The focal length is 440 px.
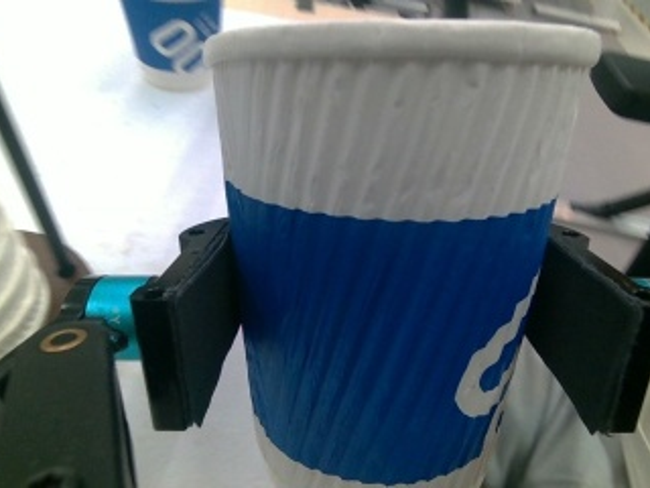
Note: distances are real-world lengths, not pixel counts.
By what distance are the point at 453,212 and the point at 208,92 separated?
322mm

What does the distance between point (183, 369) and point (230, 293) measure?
0.022 m

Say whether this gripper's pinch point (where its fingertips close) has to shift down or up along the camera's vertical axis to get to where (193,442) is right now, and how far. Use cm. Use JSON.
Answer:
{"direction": "down", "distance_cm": 7.1}

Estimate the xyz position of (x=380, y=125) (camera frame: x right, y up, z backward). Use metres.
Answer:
(0.007, 0.016, -0.058)

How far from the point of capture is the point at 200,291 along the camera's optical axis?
0.260 ft

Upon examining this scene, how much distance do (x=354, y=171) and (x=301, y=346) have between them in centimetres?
3.3

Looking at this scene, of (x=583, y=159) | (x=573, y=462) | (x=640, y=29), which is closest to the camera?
(x=573, y=462)

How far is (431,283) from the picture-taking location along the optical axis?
0.220 ft

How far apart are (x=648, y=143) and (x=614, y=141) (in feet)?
0.452

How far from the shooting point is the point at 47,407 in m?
0.052

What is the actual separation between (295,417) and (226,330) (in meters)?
0.023

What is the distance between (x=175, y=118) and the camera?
31.5cm

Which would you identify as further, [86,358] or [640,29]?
[640,29]

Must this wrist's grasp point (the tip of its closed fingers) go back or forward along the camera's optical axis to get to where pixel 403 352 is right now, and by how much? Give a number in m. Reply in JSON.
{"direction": "back", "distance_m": 0.041}

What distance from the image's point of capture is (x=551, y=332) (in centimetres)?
8.3

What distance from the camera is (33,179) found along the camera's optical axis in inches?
6.60

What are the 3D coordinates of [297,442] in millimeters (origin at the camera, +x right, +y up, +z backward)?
(-5, -39, -87)

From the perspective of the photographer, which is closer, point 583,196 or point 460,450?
point 460,450

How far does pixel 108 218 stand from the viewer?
0.808ft

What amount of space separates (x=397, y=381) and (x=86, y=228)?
21.9cm

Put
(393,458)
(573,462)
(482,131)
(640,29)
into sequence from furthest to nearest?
(640,29), (573,462), (393,458), (482,131)

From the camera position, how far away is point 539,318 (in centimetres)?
8.7

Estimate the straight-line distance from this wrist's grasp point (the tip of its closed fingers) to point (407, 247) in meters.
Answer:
0.049

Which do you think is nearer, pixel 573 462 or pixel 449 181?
pixel 449 181

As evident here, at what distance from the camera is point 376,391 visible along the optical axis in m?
0.076

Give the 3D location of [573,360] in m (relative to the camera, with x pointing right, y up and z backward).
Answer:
(0.045, -0.021, -0.077)

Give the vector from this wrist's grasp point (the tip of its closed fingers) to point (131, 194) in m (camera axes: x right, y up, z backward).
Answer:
(-0.126, 0.037, -0.148)
